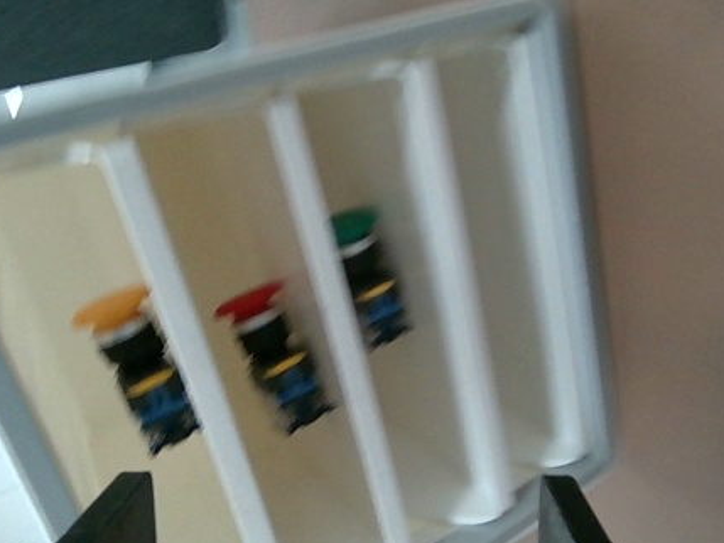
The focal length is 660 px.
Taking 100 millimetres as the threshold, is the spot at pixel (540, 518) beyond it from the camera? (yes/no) yes
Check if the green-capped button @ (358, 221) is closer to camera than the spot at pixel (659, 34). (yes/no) no
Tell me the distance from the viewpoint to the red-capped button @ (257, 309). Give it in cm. Around 35.8 centimetres.
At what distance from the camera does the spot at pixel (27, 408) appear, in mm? The depth is 234 millimetres.
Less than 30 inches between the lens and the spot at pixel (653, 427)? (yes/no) yes
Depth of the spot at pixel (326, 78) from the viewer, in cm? Approximately 27.1 centimetres.
